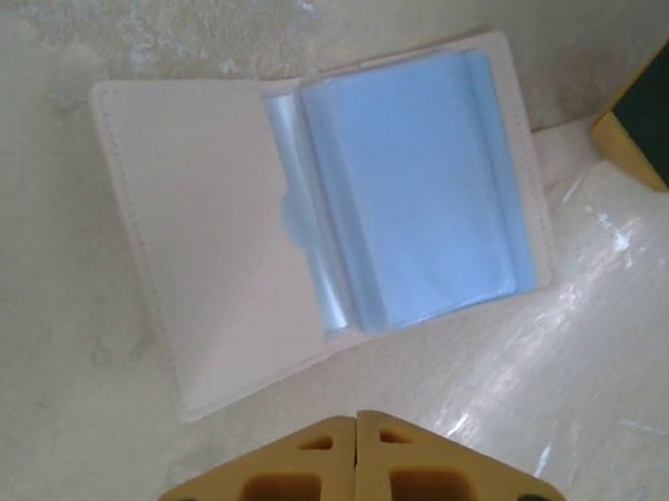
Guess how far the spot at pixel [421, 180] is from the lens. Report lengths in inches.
7.8 in.
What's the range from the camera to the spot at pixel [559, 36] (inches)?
8.1 in.
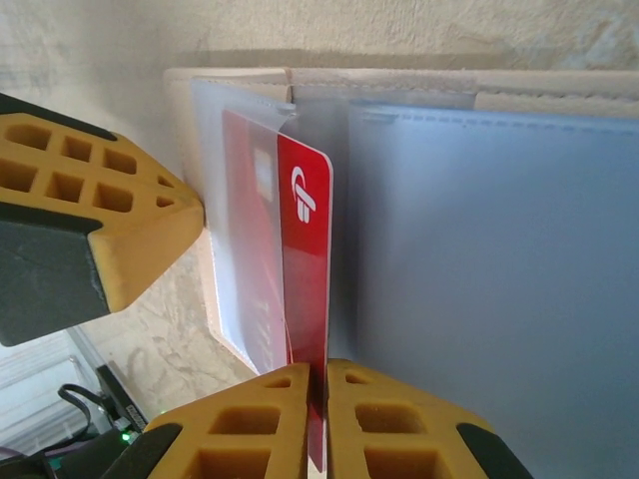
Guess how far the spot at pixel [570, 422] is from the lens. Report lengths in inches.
2.8 in.
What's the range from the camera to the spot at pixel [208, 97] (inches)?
4.6 in.
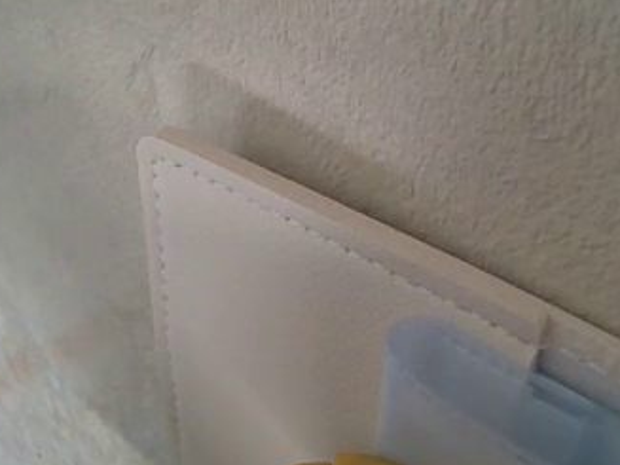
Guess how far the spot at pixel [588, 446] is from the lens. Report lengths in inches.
2.8 in.
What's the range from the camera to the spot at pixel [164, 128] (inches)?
4.1 in.
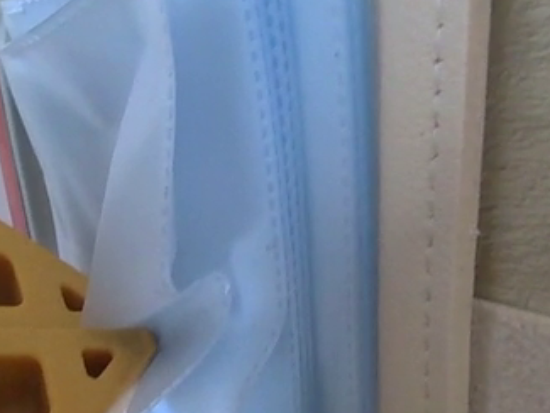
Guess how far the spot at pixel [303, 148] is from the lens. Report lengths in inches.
3.1 in.
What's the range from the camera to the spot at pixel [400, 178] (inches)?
3.0 in.
